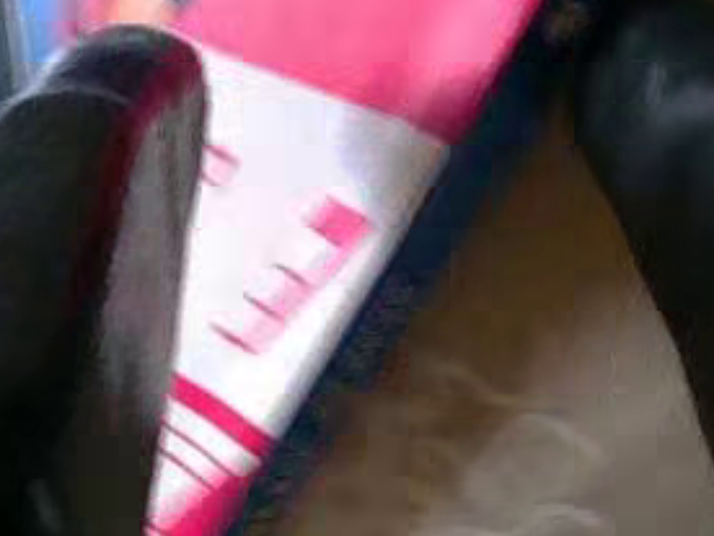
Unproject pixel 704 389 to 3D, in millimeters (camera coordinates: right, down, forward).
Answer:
(26, 9, 76)

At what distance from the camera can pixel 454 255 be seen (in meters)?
0.115

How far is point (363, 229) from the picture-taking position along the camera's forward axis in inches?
4.07

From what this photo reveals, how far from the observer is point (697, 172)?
0.073 m

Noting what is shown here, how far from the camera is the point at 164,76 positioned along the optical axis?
85 mm

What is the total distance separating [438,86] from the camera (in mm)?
96

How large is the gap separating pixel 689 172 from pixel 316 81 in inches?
1.73

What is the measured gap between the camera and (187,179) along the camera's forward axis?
93 millimetres

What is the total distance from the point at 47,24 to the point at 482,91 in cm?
7.0

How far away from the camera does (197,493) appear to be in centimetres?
12.7

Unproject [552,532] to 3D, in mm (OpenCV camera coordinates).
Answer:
(22, 30, 119)

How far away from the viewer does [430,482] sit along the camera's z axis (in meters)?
0.127

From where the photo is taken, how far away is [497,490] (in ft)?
0.399

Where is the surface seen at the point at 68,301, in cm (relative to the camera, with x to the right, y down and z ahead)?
(-1.7, 0.2, 6.1)
